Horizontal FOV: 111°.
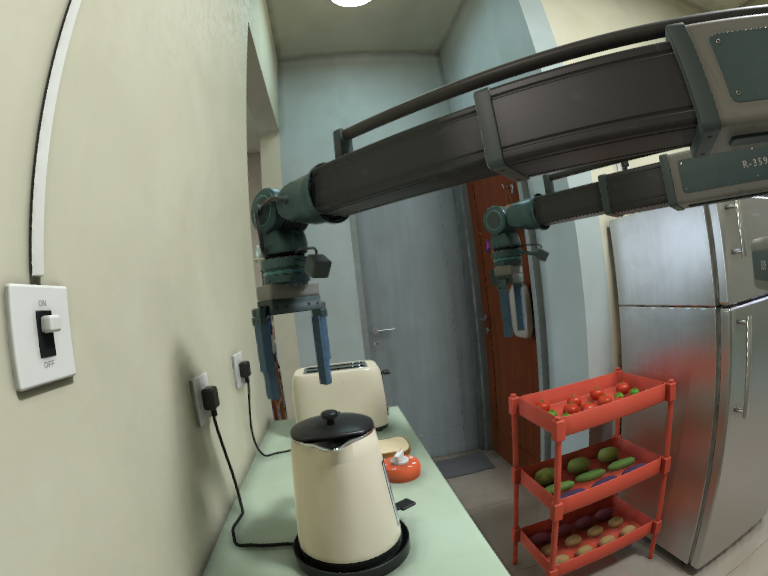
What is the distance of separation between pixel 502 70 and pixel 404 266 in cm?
241.3

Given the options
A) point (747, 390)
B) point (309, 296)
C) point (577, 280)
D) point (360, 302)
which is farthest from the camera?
point (360, 302)

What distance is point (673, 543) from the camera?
1069mm

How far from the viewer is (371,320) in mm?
2682

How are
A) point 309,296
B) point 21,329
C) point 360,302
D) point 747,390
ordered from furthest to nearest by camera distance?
point 360,302, point 747,390, point 309,296, point 21,329

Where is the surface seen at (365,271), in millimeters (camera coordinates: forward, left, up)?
(2685, 126, 112)

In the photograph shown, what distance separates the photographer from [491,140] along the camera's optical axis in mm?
299

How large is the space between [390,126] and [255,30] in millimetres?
1326

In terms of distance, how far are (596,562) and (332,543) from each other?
1503mm

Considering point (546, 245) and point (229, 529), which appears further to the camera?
point (546, 245)

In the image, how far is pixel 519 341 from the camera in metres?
2.181

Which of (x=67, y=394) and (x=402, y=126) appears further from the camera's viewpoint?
(x=402, y=126)

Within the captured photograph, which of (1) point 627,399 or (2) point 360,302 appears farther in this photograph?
(2) point 360,302

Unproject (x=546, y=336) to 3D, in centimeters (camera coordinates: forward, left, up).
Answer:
(184.6, -80.7, -24.1)

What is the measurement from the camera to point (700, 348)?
3.446 feet

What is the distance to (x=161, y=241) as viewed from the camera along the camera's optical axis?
55.4 centimetres

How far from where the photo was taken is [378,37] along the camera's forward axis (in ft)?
8.177

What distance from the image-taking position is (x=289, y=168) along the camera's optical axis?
2.595m

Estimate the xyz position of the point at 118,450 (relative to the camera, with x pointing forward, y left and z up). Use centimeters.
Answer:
(34.4, 29.4, -18.0)

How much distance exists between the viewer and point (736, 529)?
93.7 cm

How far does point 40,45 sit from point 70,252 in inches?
8.32

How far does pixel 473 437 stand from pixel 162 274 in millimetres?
2681

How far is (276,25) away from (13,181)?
2.605m
